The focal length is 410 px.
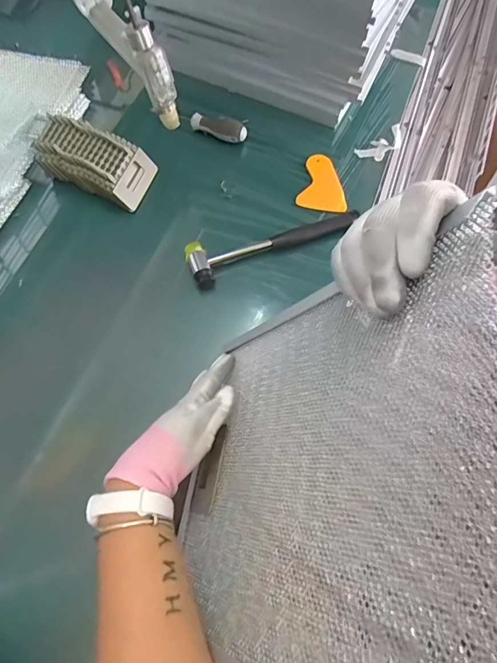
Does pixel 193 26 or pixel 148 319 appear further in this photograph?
pixel 148 319

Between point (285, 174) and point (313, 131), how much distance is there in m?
0.114

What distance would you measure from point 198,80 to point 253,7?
0.161 m

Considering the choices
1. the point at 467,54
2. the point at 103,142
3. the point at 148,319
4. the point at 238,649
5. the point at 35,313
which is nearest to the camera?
the point at 238,649

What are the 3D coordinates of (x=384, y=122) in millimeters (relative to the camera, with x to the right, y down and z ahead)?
(302, -463, 917)

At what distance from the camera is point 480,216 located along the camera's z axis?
0.214 metres

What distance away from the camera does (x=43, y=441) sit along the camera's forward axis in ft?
2.405

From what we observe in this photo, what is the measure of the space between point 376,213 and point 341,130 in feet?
1.613

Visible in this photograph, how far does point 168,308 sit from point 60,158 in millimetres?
371

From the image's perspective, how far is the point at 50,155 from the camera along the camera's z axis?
22.32 inches

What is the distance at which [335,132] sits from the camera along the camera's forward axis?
66.1cm

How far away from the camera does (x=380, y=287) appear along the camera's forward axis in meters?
0.246

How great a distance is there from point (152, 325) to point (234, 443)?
0.518 metres

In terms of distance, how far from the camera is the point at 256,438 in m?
0.364

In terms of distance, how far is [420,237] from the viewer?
22.7 cm

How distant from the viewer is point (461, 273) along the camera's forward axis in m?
0.213

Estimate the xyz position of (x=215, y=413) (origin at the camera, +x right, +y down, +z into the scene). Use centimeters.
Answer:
(-3.0, 7.6, 38.1)

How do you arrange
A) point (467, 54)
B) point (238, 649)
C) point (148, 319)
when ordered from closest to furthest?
point (238, 649)
point (148, 319)
point (467, 54)

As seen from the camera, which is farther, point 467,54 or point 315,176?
point 467,54

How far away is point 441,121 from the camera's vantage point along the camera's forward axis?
90.8cm

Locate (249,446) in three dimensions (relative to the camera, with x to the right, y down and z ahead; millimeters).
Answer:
(1, 102, 368)

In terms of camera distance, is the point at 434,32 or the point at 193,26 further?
the point at 434,32

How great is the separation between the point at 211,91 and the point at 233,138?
14.5 centimetres
